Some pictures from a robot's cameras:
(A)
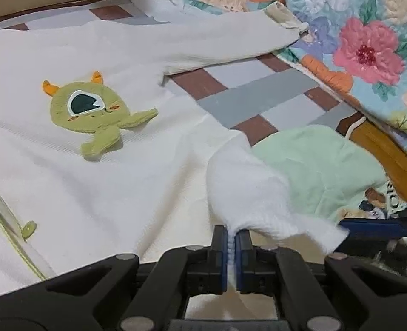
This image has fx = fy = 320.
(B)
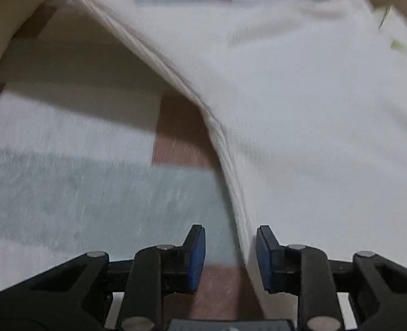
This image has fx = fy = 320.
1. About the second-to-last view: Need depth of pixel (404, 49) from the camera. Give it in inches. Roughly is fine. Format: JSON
{"result_in": 20}
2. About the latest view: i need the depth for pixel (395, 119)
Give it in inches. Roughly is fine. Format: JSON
{"result_in": 11}
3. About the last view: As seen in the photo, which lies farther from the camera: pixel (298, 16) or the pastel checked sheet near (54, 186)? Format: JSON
{"result": "pixel (298, 16)"}
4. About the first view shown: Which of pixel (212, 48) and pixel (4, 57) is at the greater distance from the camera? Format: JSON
{"result": "pixel (212, 48)"}
